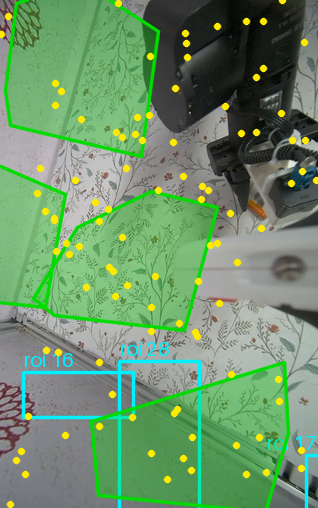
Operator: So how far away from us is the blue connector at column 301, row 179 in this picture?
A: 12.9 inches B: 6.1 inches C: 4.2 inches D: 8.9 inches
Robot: B
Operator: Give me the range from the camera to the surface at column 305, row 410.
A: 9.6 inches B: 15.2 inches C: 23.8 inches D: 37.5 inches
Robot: A
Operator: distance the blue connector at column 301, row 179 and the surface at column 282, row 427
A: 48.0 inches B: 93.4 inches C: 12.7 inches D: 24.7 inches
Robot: C
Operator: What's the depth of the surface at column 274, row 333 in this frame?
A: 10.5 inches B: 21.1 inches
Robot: A
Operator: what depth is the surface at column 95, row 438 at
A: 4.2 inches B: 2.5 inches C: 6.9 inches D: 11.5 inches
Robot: D
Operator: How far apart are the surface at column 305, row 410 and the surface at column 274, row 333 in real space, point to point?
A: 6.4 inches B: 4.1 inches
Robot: B
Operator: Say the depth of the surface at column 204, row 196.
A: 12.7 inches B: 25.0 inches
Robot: A
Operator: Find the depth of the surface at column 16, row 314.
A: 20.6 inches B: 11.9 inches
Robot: A
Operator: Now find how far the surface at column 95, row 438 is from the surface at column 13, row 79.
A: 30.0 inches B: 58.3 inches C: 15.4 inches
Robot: A
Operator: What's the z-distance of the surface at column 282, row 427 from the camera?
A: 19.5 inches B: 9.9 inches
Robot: B
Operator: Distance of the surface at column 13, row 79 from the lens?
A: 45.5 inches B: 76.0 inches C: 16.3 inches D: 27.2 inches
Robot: C
